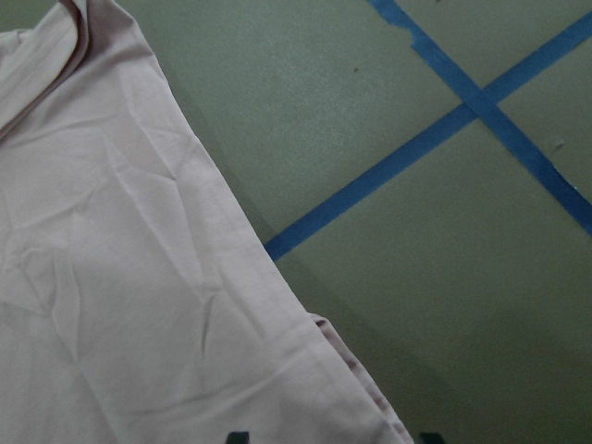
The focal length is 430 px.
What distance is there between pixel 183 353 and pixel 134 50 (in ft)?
0.565

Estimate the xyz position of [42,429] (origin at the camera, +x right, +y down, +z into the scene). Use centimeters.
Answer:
(-11.9, 9.8, 19.8)

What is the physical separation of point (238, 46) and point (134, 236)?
116mm

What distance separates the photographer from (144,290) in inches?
7.77

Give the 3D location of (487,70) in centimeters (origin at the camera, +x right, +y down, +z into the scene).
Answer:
(9.0, -7.1, 20.3)

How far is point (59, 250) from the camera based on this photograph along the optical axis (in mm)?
216

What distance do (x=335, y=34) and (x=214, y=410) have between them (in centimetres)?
19.2

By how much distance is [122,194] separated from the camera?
218 mm

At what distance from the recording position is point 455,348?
0.578ft

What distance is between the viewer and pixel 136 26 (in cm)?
24.9

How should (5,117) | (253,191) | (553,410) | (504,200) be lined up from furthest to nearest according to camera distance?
1. (5,117)
2. (253,191)
3. (504,200)
4. (553,410)

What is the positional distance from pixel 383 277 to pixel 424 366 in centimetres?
4.0

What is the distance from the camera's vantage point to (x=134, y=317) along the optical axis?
19.6cm

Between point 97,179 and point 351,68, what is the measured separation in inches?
5.63

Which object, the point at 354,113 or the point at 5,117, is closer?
the point at 354,113

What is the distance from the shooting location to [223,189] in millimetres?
210

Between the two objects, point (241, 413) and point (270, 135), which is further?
point (270, 135)

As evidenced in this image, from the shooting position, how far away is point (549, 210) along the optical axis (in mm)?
182

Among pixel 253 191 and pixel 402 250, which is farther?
pixel 253 191

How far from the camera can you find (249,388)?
18.1cm

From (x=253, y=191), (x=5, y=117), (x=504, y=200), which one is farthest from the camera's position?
(x=5, y=117)

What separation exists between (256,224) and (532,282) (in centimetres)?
12.3

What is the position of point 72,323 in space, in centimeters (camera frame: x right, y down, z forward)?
(-10.8, 4.9, 20.5)
